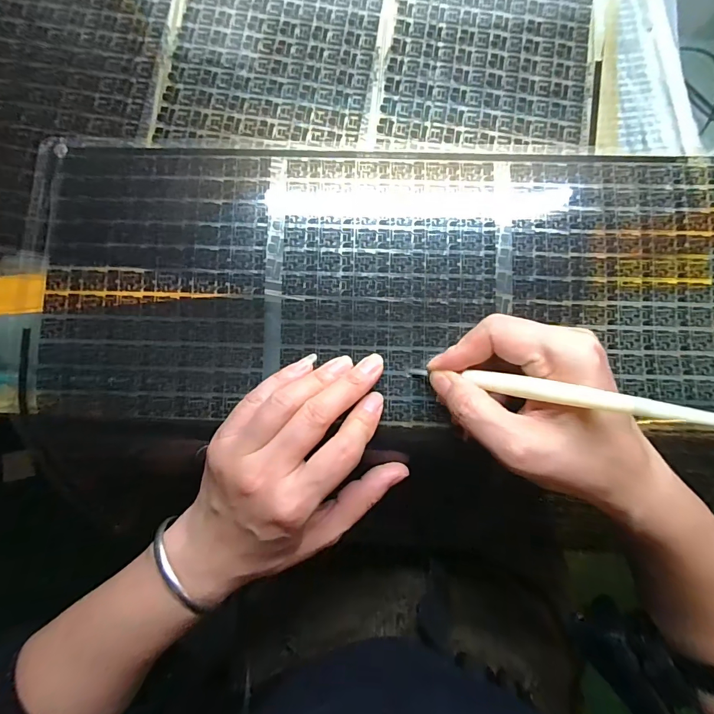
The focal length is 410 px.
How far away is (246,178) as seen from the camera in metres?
0.253

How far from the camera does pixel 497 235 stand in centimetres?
24.6

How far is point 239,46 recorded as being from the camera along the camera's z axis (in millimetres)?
263

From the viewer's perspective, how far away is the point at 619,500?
0.622 ft

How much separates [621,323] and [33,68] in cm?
41.4

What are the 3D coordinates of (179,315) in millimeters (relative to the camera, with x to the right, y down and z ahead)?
(-108, -26, 252)

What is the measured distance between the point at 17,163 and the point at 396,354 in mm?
269

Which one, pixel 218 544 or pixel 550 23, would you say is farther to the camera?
pixel 550 23

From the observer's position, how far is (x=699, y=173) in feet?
0.805

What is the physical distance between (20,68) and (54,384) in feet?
0.696

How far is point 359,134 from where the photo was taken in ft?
0.834

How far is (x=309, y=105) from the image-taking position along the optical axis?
257 mm

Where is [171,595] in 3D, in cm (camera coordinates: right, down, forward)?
(-10.3, 13.2, 24.0)

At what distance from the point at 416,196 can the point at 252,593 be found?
1.143 ft

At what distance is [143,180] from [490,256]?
22.3 centimetres

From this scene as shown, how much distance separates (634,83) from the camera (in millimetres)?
257

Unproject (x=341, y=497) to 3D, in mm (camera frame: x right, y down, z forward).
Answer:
(-9, 84, 252)

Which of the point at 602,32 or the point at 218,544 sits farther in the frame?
the point at 602,32

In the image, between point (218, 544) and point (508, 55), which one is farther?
point (508, 55)

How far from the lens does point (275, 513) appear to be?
20.9 cm

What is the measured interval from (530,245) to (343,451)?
167mm
